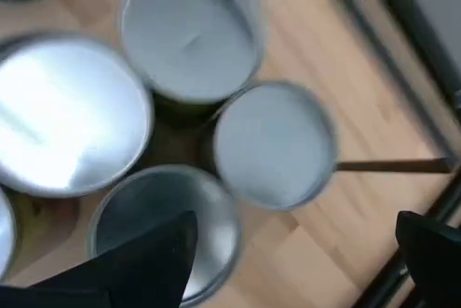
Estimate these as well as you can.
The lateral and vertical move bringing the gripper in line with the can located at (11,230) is 12.1 centimetres left and 1.2 centimetres down.
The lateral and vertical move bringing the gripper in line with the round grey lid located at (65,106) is 10.0 centimetres left and 3.6 centimetres up.
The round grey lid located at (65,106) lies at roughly 12.9 centimetres from the camera.
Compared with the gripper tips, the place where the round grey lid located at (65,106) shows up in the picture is higher.
